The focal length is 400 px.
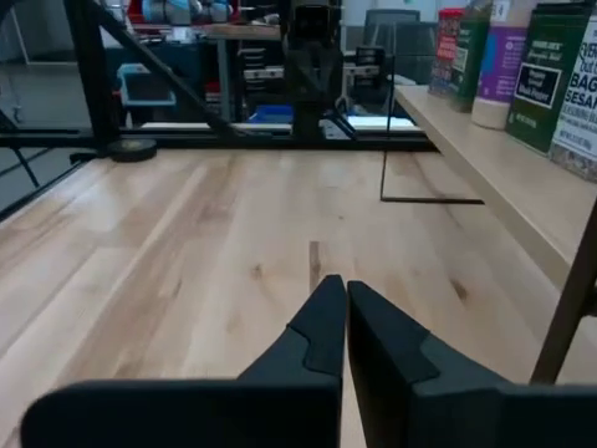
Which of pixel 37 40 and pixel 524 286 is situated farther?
pixel 37 40

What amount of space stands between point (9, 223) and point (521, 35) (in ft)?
1.790

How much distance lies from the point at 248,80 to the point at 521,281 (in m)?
0.387

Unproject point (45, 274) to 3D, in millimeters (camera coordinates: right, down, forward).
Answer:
(-241, 48, 387)

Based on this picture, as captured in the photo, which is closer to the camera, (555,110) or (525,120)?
(555,110)

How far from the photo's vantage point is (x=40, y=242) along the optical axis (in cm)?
43.9

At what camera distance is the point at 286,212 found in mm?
506

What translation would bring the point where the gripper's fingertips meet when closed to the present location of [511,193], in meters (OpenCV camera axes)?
(0.089, -0.034, 0.081)

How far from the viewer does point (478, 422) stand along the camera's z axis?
0.040 metres

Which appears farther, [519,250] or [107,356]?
[519,250]

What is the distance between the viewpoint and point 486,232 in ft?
1.512

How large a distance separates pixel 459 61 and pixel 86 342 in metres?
0.376

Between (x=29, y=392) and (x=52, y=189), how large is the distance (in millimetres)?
379

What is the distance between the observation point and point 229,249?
1.400 feet

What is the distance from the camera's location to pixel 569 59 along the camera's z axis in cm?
21.4

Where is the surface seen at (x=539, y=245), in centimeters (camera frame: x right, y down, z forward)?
(9.4, 0.8, 15.4)

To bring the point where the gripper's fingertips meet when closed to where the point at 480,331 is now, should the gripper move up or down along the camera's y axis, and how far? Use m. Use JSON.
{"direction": "down", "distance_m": 0.067}

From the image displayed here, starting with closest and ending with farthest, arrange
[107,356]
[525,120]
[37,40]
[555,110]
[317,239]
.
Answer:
1. [555,110]
2. [525,120]
3. [107,356]
4. [317,239]
5. [37,40]

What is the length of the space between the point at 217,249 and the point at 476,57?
299 mm

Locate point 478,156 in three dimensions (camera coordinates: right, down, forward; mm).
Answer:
(108, -41, 239)

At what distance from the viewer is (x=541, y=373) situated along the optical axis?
0.478ft

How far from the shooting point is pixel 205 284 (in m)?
0.373

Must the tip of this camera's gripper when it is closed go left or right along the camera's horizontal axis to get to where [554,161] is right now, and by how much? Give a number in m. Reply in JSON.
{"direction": "right", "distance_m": 0.134}

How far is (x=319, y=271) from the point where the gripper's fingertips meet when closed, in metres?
0.284

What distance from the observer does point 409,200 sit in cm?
53.8

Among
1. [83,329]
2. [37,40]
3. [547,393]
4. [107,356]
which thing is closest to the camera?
[547,393]

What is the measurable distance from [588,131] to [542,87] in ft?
0.168
